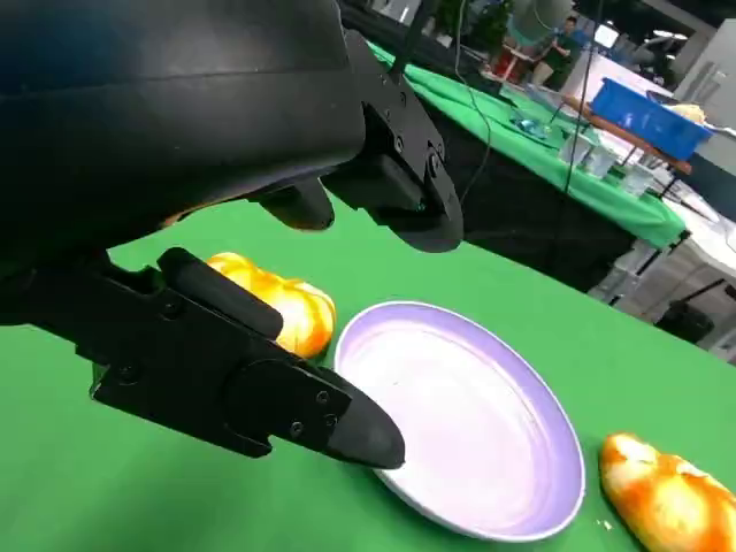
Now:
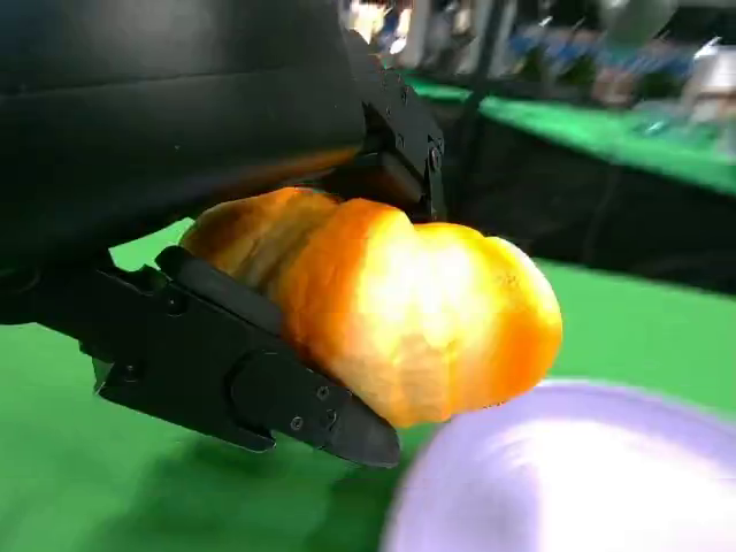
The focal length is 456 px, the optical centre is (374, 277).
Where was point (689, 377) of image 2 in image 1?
[484, 310]
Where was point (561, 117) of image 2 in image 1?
[460, 97]
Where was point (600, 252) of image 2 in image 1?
[466, 213]
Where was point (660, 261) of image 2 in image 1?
[505, 228]
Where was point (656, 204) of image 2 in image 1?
[511, 184]
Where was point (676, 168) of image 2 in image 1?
[530, 162]
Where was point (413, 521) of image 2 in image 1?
[337, 357]
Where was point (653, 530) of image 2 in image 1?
[440, 374]
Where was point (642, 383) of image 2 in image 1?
[458, 310]
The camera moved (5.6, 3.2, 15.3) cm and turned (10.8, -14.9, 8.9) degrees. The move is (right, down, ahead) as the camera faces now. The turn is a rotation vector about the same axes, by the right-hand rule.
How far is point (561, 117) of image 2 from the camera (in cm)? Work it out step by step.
Match in image 1: (460, 97)
Lens distortion: small
Without the rotation = (460, 97) rotated by (-10.8, 14.9, -8.9) degrees = (559, 160)
Parallax in y = 160 - 117 = 43 px
Pixels from centre = 160 - 277 = -117 px
Depth = (focal length * move down - pixels from centre * move ahead) / parallax = (456 * 3.2 - (-117) * 15.3) / 43 = (1459.2 - (-1790.1)) / 43 = 3249.3 / 43 = 75.6 cm
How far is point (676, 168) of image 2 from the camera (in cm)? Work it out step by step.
Match in image 1: (530, 162)
Lens distortion: small
Without the rotation = (530, 162) rotated by (-10.8, 14.9, -8.9) degrees = (654, 207)
Parallax in y = 207 - 168 = 39 px
Pixels from centre = 207 - 277 = -70 px
Depth = (focal length * move down - pixels from centre * move ahead) / parallax = (456 * 3.2 - (-70) * 15.3) / 39 = (1459.2 - (-1071)) / 39 = 2530.2 / 39 = 64.9 cm
